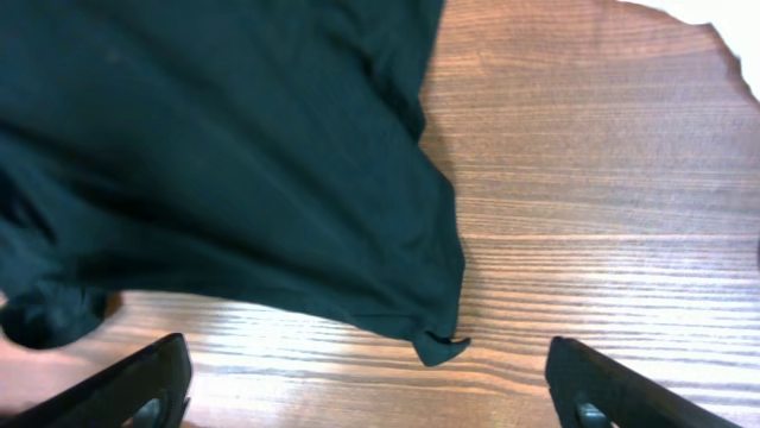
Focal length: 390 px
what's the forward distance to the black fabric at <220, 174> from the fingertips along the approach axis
About 238 mm

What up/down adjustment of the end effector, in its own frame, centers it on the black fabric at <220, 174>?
Down: 34 mm

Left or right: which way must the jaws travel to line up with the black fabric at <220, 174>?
Left

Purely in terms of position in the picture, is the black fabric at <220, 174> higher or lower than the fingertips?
Higher

